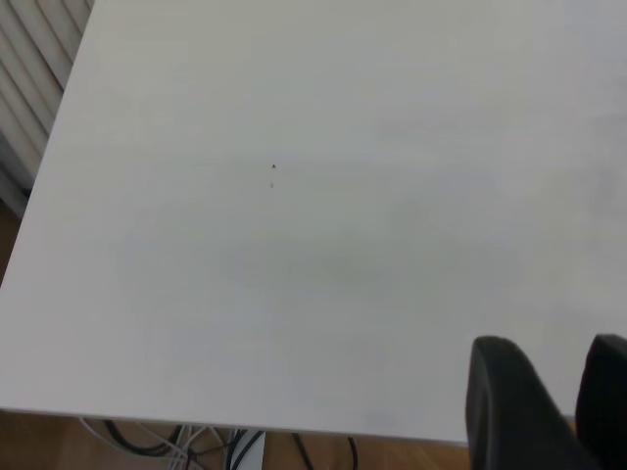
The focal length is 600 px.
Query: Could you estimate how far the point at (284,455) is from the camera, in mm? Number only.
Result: 1353
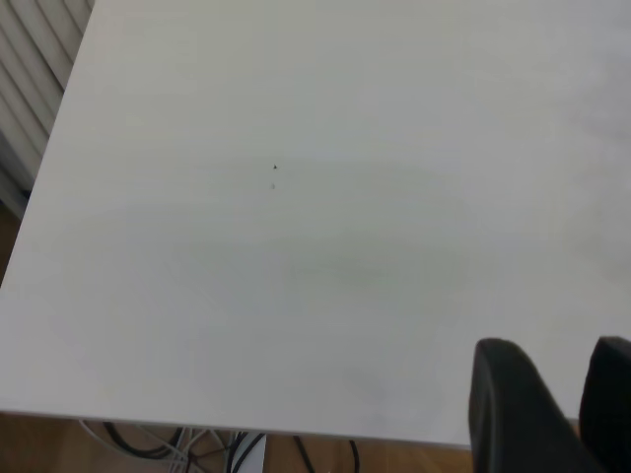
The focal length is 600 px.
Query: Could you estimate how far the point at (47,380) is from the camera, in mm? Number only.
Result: 491
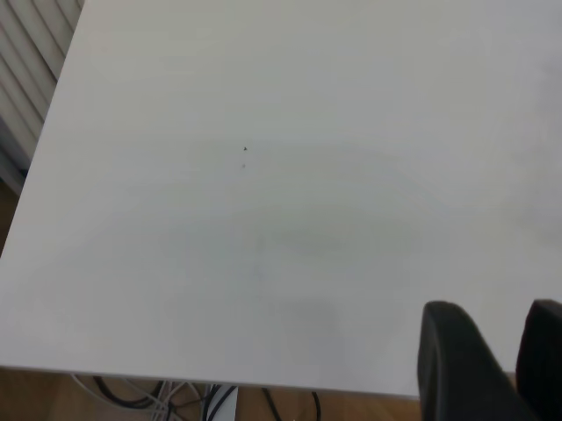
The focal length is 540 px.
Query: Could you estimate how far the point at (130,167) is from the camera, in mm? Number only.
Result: 567
